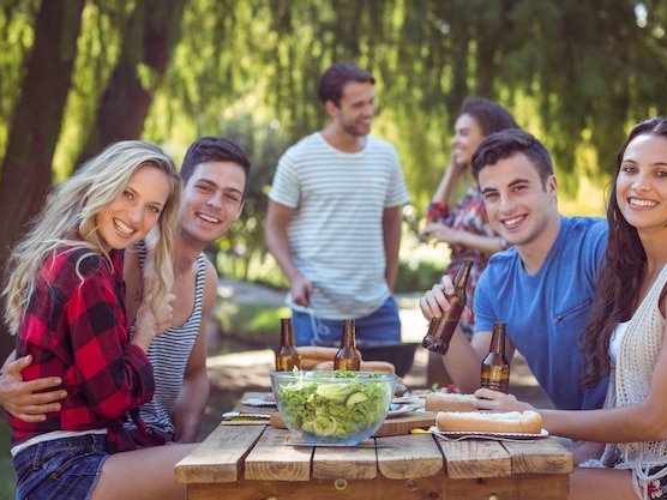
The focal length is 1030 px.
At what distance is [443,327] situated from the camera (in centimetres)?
337

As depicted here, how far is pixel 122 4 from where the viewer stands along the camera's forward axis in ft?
23.1

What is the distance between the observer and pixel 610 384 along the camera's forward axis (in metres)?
3.25

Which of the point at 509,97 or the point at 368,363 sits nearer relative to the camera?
the point at 368,363

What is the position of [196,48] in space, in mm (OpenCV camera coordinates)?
(-1230, -1805, 9212)

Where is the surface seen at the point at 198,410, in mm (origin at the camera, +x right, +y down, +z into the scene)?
(-518, 618, 3950)

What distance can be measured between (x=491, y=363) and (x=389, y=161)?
3.09 meters

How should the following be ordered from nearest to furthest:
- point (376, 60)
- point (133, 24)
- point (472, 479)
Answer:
point (472, 479), point (133, 24), point (376, 60)

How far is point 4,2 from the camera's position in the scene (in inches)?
280

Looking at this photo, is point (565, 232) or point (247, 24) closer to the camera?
point (565, 232)

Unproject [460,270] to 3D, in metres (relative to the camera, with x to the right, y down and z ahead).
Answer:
(0.42, 0.07, 3.38)

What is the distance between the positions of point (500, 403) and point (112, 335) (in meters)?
1.11

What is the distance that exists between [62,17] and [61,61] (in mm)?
637

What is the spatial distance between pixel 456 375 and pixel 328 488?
1.36 m

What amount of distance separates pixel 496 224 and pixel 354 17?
4.92m

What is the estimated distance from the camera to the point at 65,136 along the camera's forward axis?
390 inches

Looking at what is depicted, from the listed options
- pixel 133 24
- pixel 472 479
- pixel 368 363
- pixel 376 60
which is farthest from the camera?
pixel 376 60

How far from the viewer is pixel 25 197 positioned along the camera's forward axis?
8079 mm

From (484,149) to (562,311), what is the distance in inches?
26.6

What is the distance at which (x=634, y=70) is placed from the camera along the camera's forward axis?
7.00 m

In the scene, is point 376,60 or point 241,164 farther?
point 376,60

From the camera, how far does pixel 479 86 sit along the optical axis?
297 inches

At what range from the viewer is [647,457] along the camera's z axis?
2.93 metres
